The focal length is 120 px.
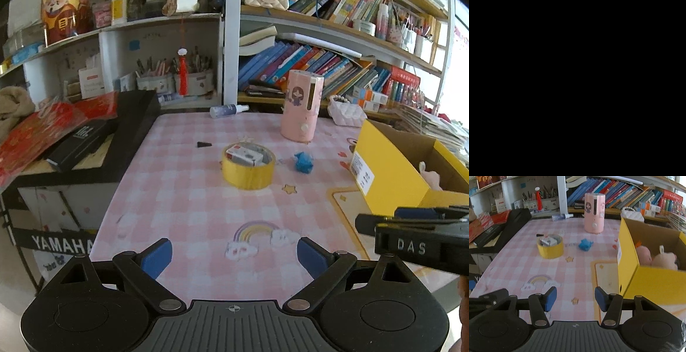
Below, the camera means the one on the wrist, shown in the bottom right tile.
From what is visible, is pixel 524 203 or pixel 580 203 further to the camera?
pixel 524 203

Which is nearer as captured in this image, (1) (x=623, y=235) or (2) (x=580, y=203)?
(1) (x=623, y=235)

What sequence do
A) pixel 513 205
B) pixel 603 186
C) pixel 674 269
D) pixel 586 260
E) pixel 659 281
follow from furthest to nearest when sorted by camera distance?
pixel 513 205 → pixel 603 186 → pixel 586 260 → pixel 674 269 → pixel 659 281

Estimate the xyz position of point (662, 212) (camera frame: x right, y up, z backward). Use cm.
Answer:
(60.1, 35.5, -60.6)

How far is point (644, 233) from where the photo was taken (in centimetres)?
31.7

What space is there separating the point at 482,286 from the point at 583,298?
30.6 centimetres

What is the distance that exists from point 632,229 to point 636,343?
34.6cm

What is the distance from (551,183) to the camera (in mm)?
698

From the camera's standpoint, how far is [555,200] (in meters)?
0.706

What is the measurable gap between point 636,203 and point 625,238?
536 mm

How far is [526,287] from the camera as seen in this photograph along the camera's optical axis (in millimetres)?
276

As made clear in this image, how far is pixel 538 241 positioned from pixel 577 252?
0.134 metres

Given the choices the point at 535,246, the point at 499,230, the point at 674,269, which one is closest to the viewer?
the point at 674,269

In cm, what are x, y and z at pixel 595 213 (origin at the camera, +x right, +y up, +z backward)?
(7.1, 19.2, -41.2)

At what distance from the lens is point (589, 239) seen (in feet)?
1.444

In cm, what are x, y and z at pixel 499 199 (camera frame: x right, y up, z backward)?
(-57.5, 47.3, -62.1)

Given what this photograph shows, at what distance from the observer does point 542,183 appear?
0.715m

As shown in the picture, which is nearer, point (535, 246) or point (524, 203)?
point (535, 246)

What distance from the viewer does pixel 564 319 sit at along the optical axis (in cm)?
21.7

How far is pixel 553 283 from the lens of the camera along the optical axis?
287 mm

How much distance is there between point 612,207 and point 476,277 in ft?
4.252

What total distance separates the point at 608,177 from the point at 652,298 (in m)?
0.621

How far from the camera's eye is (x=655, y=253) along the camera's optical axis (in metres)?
0.355
